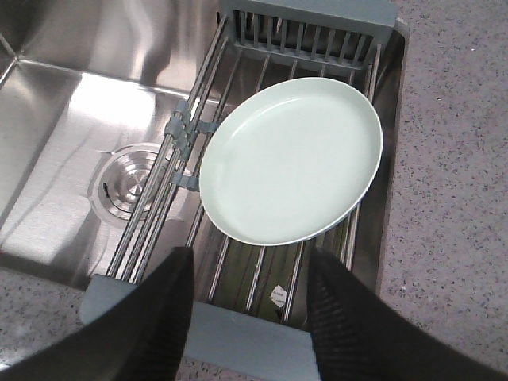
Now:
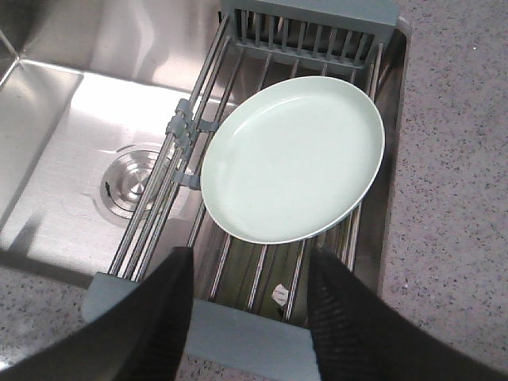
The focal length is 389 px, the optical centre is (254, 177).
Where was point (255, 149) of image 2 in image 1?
[254, 150]
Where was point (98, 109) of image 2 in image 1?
[97, 110]
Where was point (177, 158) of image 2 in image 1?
[175, 159]
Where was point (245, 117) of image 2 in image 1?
[244, 119]
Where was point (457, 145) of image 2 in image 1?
[455, 147]
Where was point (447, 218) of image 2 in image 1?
[445, 220]
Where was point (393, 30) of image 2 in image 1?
[391, 31]
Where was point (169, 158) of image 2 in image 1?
[167, 159]
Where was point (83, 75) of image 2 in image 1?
[82, 75]
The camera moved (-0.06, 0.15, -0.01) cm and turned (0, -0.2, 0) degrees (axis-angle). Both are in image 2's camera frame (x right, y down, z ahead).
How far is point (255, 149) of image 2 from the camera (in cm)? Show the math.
Match in image 1: (254, 150)
Lens distortion: small
Without the rotation = (254, 150) rotated by (0, 0.2, 0) degrees = (255, 150)
Disparity in y = 150 - 149 = 1 px, too small to triangulate
Estimated depth ≈ 39.8 cm
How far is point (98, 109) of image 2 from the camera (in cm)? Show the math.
Match in image 1: (97, 110)
Lens distortion: small
Without the rotation = (97, 110) rotated by (0, 0.2, 0) degrees = (99, 110)
Disparity in x = 99 - 98 = 1 px, too small to triangulate
Estimated depth ≈ 59.6 cm
